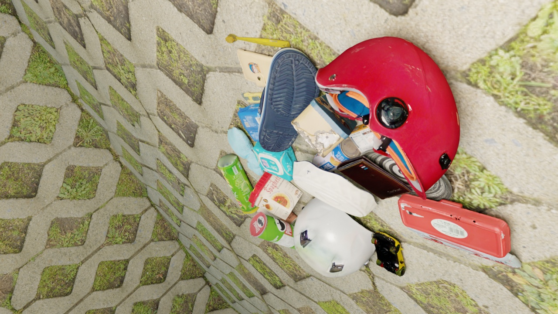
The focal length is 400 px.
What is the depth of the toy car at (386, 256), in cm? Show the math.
Edges: (384, 232), (393, 273)
True size ≈ 10.2 cm
Apparent size = √((393 − 384)² + (273 − 232)²) = 42 px
Distance from the camera = focal length × true size ÷ apparent size = 400 × 10.2 ÷ 42 = 97.1 cm
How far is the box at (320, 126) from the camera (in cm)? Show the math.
Edges: (310, 102), (347, 137)
True size ≈ 9.2 cm
Apparent size = √((347 − 310)² + (137 − 102)²) = 51 px
Distance from the camera = focal length × true size ÷ apparent size = 400 × 9.2 ÷ 51 = 72.2 cm
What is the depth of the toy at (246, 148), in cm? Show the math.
Edges: (231, 128), (261, 175)
True size ≈ 16.4 cm
Apparent size = √((261 − 231)² + (175 − 128)²) = 56 px
Distance from the camera = focal length × true size ÷ apparent size = 400 × 16.4 ÷ 56 = 117.1 cm
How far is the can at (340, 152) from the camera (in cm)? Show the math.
Edges: (317, 167), (356, 145)
True size ≈ 9.5 cm
Apparent size = √((356 − 317)² + (167 − 145)²) = 45 px
Distance from the camera = focal length × true size ÷ apparent size = 400 × 9.5 ÷ 45 = 84.4 cm
